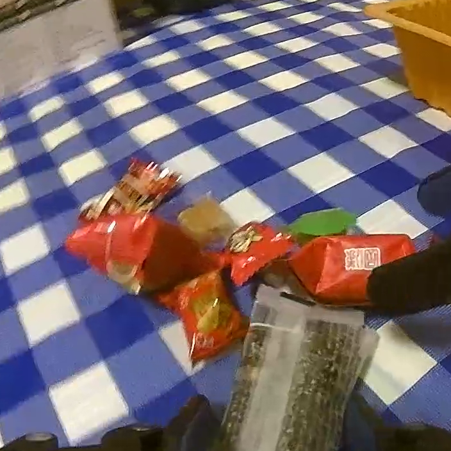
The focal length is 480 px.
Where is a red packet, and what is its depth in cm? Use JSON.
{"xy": [332, 267], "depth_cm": 17.8}
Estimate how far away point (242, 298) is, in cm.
20.1
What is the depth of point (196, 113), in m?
0.318
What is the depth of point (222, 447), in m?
0.140
